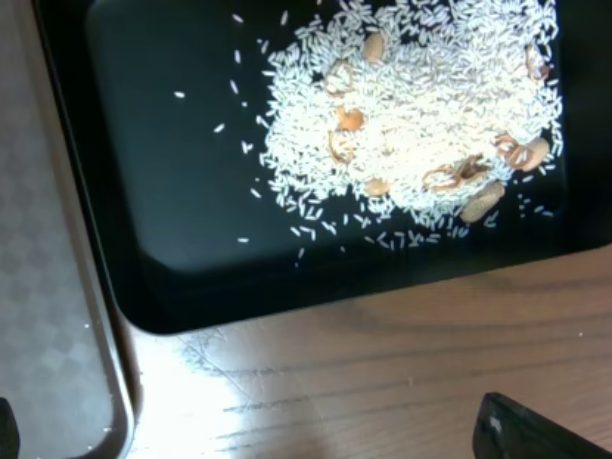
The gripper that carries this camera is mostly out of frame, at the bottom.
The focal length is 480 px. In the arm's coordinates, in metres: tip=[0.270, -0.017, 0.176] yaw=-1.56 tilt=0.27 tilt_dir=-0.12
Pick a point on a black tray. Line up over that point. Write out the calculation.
Black tray: pixel (167, 174)
Where the gripper would land: (226, 270)
Error right in the image ≈ -0.033 m
Error up in the image ≈ 0.054 m
Image right, in the arm's axes = (cos(yaw), sin(yaw)) = (cos(-1.56), sin(-1.56)) = (0.011, -1.000)
Image up, in the arm's axes = (-sin(yaw), cos(yaw)) = (1.000, 0.011)
Move = error right × image right + error up × image up = -0.033 × (0.011, -1.000) + 0.054 × (1.000, 0.011) = (0.054, 0.034) m
Goal = tip + move = (0.270, -0.017) + (0.054, 0.034) = (0.324, 0.017) m
Length of the move = √(0.054² + 0.034²) = 0.064 m
Already lined up (within 0.02 m)? 0.064 ≥ 0.02, so no
